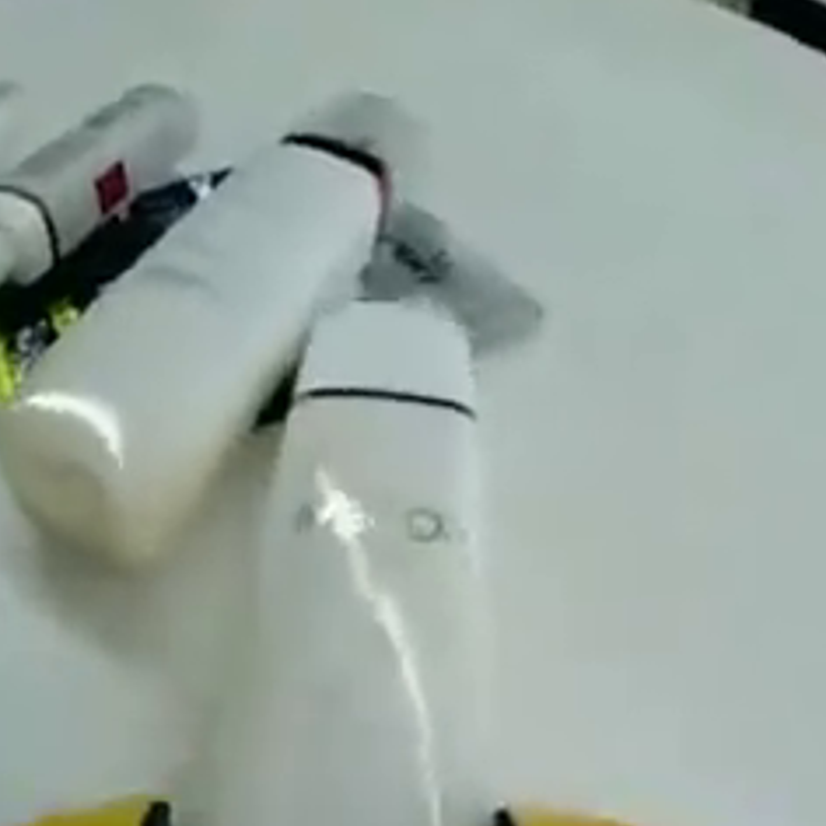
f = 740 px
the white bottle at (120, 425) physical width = 4.2cm
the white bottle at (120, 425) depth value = 13.5cm
